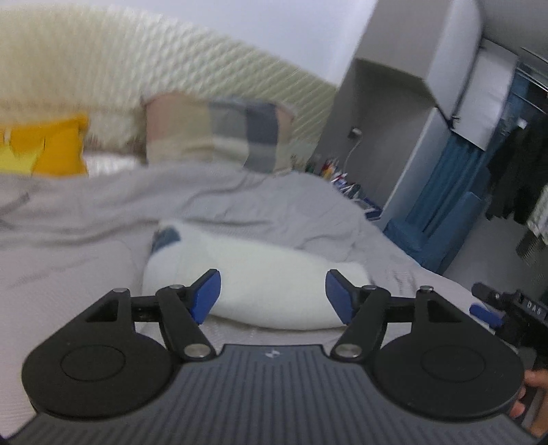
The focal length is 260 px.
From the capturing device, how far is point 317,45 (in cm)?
120.6

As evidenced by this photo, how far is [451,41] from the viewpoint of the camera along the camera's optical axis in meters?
0.939

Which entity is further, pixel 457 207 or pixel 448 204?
pixel 448 204

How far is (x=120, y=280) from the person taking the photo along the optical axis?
15.01 inches

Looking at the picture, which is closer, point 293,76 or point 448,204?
point 293,76

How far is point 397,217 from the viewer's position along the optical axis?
1.805m

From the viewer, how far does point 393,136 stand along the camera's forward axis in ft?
4.769

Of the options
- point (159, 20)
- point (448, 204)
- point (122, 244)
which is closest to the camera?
point (122, 244)

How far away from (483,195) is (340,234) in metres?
1.591

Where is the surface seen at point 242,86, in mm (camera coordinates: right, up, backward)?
(-142, 566, -1027)

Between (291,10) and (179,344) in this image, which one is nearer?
(179,344)

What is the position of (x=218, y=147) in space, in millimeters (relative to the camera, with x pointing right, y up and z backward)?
(-210, 250, -926)

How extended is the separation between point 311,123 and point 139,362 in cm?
148.3

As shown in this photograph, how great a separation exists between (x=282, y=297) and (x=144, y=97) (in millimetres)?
804

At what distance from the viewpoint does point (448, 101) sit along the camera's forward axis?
1283 mm

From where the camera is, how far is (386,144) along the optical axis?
150.0 centimetres

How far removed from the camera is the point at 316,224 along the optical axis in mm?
827

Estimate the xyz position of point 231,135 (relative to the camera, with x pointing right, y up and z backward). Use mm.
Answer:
(-172, 316, -979)

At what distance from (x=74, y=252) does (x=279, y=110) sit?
1039mm

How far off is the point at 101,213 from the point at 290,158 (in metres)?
1.109

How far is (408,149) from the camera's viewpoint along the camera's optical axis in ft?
4.555

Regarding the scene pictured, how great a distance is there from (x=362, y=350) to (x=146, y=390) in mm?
56

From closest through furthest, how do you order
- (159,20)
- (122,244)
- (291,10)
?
(122,244) → (159,20) → (291,10)
